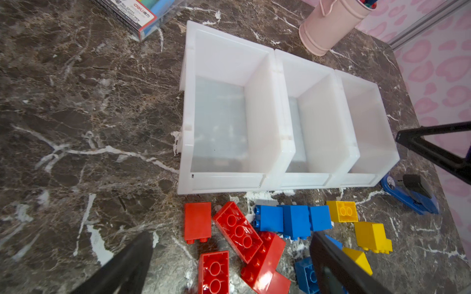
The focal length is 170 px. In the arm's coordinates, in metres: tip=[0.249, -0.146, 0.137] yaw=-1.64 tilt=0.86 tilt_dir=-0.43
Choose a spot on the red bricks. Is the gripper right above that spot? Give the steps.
Red bricks: pixel (214, 272)
Going straight down, the gripper lands at: (190, 223)
Offset right in the image ≈ 0.031 m
Offset up in the image ≈ -0.050 m
Image right, in the arm's axes = (cos(yaw), sin(yaw)) = (cos(-1.64), sin(-1.64)) = (-0.069, -0.998)
Image up, in the arm's axes = (-sin(yaw), cos(yaw)) = (0.998, -0.069)
Move = offset right × image right + offset up × image up = 0.031 × (-0.069, -0.998) + (-0.050) × (0.998, -0.069) = (-0.052, -0.027) m
Target = tip + move = (0.249, -0.146) + (-0.052, -0.027) = (0.197, -0.173) m
Length of the move = √((-0.052)² + (-0.027)²) = 0.059 m
Lined up (within 0.02 m)? 0.059 ≥ 0.02, so no
